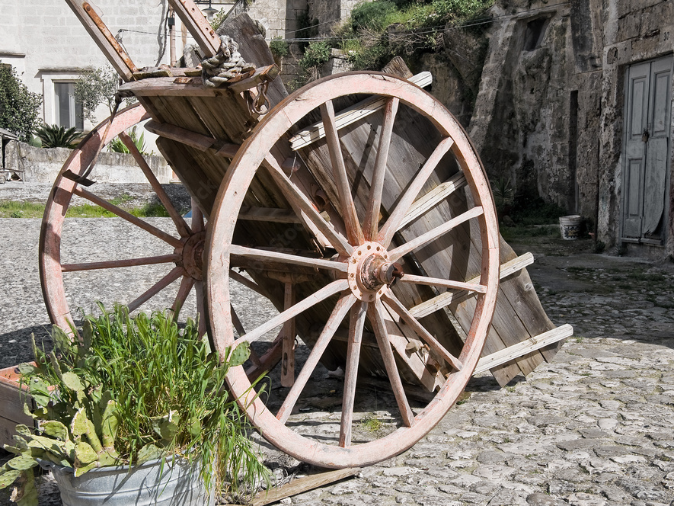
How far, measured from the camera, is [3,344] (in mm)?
4783

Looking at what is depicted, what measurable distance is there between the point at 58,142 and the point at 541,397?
45.8 ft

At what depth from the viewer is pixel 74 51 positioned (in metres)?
23.1

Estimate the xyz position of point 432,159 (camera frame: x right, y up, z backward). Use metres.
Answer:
(0.41, 0.40, -3.16)

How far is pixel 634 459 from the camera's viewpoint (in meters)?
3.05

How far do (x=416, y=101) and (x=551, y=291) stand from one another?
431 centimetres

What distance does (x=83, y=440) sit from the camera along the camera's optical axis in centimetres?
231

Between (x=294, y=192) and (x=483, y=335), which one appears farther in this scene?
(x=483, y=335)

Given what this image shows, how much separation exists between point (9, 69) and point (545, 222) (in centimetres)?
1705

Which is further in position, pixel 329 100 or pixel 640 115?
pixel 640 115

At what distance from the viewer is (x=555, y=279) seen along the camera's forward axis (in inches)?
296

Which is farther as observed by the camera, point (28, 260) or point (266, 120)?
point (28, 260)

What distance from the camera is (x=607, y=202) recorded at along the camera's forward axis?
9.27 m

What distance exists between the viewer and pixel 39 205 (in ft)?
34.2

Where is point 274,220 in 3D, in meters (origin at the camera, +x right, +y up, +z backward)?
(-0.27, 0.14, -3.12)

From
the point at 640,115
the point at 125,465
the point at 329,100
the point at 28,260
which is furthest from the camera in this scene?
the point at 640,115

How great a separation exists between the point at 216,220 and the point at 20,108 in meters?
21.4

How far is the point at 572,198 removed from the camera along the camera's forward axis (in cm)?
1370

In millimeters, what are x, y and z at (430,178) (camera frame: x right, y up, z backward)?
(440, 349, -3436)

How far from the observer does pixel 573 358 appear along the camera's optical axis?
4676mm

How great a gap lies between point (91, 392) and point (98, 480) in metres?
0.27

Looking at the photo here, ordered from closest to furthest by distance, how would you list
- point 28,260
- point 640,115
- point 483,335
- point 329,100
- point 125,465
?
point 125,465 < point 329,100 < point 483,335 < point 28,260 < point 640,115

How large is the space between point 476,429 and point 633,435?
701 mm
